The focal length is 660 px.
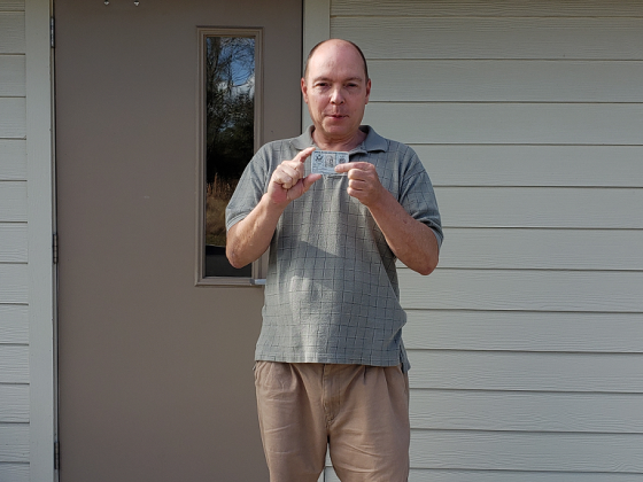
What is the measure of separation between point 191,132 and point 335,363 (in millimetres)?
1247

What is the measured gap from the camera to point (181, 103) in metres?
2.46

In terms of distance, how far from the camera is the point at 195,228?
8.11 ft

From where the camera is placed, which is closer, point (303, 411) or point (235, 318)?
point (303, 411)

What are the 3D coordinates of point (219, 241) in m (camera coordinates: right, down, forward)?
(-0.39, 0.00, 2.50)

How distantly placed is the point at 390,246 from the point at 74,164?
146 cm

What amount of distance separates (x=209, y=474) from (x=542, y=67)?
6.50ft

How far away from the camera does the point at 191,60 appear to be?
2.45m

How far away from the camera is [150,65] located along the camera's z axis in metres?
2.45

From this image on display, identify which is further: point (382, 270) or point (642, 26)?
point (642, 26)

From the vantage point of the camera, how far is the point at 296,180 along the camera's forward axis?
4.90 ft

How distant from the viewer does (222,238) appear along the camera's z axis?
98.3 inches

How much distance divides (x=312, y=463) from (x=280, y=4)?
5.35ft

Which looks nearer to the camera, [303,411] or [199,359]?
[303,411]

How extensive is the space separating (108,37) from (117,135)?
0.36m

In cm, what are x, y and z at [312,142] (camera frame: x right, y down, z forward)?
(-2, -26, 173)

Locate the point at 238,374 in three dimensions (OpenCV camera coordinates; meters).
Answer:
(-0.32, 0.51, 2.50)

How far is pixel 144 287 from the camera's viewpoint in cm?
249

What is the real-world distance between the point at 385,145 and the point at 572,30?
115 centimetres

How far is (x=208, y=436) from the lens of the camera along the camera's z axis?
2517 millimetres

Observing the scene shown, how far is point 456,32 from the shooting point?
2409 mm
